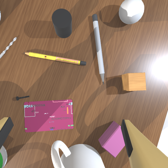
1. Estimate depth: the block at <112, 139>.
Roughly 21.5 cm
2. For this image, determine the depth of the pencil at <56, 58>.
Roughly 23.6 cm
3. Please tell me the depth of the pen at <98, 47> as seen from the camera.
Roughly 24.1 cm
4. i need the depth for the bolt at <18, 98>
Roughly 23.1 cm
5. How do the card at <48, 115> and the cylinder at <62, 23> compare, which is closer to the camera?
The cylinder
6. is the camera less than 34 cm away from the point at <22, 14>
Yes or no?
Yes
